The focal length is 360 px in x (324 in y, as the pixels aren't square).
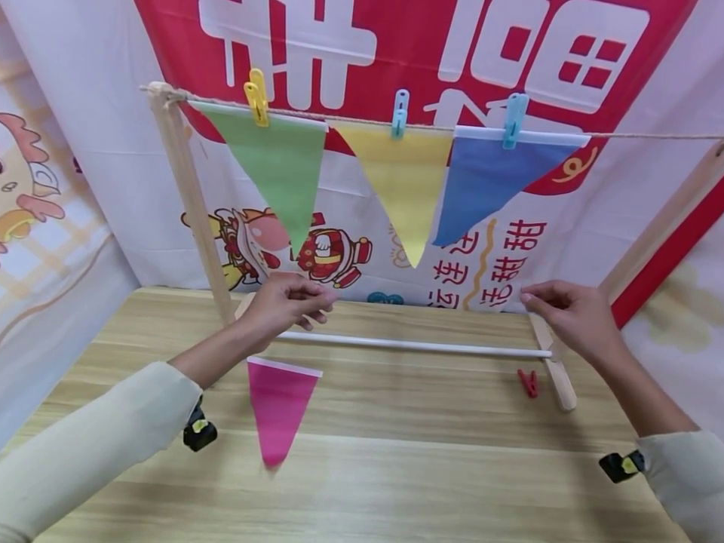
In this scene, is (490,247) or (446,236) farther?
(490,247)

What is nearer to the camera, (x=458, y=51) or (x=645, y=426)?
(x=645, y=426)

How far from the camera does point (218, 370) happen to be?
0.432 meters

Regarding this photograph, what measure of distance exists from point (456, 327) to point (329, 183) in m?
0.401

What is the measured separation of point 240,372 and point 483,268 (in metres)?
0.481

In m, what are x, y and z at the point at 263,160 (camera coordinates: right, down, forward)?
(-0.111, -0.140, 0.418)

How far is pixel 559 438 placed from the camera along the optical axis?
0.547m

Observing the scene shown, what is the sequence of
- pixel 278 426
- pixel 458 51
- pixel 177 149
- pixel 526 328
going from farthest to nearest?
pixel 526 328, pixel 278 426, pixel 458 51, pixel 177 149

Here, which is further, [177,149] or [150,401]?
[177,149]

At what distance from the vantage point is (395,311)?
765 millimetres

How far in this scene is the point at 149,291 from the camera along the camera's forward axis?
0.756m

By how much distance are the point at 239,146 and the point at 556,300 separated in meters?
0.464

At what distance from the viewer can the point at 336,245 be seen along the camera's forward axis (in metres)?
0.702

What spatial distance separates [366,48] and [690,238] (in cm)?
60.8

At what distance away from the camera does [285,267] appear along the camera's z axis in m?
0.726

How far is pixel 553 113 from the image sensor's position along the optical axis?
46.8cm

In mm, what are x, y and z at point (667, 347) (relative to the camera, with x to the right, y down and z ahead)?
(552, 153, 621)

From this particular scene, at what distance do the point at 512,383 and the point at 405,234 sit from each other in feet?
1.275

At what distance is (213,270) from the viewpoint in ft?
1.798

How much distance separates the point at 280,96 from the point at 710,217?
681 millimetres

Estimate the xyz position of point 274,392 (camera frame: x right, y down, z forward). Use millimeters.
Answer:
(-143, 221, 607)

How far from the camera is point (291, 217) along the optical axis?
46.3 cm

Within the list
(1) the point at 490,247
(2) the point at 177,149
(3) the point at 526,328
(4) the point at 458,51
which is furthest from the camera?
(3) the point at 526,328
